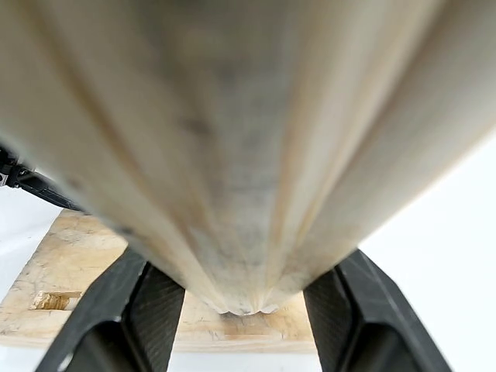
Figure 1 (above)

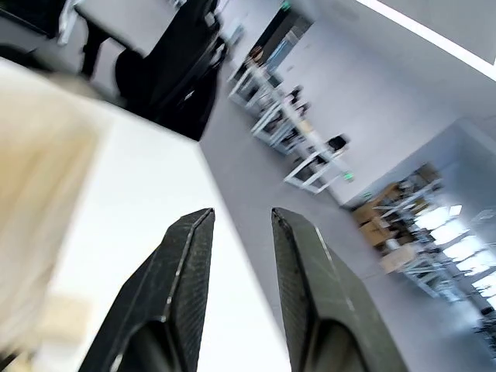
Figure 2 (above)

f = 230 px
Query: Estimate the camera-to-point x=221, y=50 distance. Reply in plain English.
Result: 87cm.
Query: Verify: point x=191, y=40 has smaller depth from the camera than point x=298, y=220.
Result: No
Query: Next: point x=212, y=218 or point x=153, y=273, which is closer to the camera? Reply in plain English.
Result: The closer one is point x=153, y=273.
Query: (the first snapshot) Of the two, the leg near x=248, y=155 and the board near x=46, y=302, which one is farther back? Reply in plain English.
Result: The board, it's more distant.
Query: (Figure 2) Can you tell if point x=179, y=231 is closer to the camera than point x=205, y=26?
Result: Yes
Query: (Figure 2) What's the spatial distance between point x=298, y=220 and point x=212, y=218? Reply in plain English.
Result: Roughly 3cm in a straight line.
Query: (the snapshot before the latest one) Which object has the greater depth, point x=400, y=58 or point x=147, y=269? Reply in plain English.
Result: That would be point x=147, y=269.
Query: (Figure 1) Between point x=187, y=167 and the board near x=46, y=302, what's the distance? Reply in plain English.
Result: Around 18cm.
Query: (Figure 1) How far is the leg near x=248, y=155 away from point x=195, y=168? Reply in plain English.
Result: It comes to 1cm.
